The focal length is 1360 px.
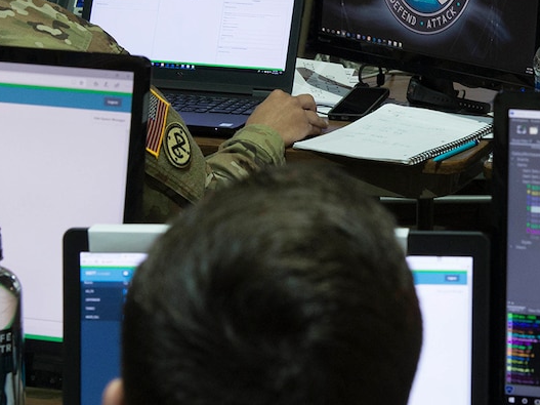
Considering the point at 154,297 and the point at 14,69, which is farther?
the point at 14,69

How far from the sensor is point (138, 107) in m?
1.49

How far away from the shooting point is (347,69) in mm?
3329

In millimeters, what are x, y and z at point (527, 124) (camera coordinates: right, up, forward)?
(256, 77, 1336)

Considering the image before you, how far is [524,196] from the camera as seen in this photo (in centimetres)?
135

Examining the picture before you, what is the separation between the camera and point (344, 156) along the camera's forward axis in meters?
2.58

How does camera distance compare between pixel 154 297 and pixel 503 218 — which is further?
pixel 503 218

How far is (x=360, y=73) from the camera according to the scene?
3.27 metres

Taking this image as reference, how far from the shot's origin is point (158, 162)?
1.67 meters

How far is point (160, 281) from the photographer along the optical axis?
2.29 feet

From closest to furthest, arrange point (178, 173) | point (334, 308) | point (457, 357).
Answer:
point (334, 308) < point (457, 357) < point (178, 173)

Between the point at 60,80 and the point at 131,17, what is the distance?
1.54 meters

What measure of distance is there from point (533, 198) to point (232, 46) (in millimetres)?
1698

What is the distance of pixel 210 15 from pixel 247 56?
0.12 m

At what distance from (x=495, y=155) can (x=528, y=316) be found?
167 millimetres

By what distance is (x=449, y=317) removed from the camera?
1.32 meters

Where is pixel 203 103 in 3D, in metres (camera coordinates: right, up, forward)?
(-0.14, 0.21, 2.94)

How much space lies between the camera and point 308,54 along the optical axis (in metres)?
3.29

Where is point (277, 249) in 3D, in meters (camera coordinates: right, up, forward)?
(0.00, -0.02, 0.68)

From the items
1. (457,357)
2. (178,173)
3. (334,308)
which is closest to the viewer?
(334,308)

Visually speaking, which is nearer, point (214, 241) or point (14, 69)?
point (214, 241)

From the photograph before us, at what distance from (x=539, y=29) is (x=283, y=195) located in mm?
2115

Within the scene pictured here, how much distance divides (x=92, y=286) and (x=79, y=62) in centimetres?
27
